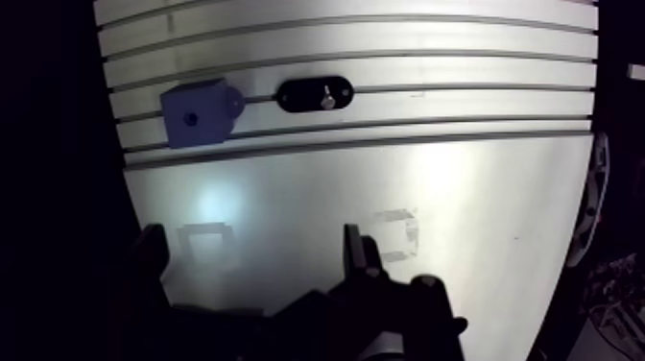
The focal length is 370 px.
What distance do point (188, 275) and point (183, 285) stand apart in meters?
0.03

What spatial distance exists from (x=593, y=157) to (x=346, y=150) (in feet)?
1.50

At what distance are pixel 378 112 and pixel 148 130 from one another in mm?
344

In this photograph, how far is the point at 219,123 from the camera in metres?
0.44

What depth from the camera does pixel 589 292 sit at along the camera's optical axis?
1.75m

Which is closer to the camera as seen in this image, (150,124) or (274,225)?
(150,124)

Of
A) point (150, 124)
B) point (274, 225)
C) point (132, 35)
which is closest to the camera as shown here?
point (132, 35)

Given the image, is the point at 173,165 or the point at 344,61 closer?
the point at 344,61

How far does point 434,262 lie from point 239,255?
333 millimetres

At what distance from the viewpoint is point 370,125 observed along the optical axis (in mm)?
520

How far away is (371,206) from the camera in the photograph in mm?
562

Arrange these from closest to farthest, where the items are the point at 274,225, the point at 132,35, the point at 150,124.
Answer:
the point at 132,35
the point at 150,124
the point at 274,225

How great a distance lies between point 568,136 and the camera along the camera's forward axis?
0.51 metres

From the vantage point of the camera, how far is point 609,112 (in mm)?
516

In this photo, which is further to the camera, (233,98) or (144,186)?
(144,186)

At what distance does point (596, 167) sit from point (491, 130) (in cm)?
24.4

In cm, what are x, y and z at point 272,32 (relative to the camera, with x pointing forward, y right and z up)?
(45.8, -6.2, 21.2)

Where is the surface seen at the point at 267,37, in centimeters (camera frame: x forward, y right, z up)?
(46.1, -6.9, 20.5)

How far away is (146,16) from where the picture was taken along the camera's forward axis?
0.44 meters

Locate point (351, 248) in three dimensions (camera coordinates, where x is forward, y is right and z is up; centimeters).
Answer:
(14.1, 1.3, -2.2)

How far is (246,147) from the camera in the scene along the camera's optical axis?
0.53 metres

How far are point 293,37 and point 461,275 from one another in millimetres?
490

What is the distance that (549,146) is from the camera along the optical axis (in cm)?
51.5
